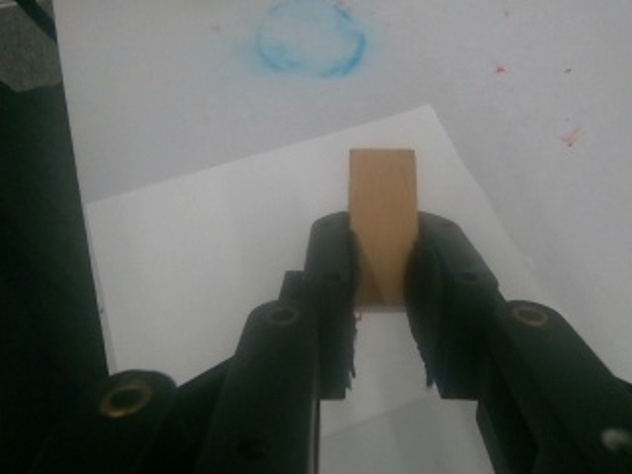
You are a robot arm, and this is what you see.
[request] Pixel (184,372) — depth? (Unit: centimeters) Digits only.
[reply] 14.6
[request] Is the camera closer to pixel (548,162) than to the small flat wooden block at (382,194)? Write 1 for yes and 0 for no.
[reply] 0
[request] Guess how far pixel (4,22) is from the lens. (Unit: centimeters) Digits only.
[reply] 99.2
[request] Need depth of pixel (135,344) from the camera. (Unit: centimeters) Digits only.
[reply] 14.9
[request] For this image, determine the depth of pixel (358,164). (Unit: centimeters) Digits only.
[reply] 9.7
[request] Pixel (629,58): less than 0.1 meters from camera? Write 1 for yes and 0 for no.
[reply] 0
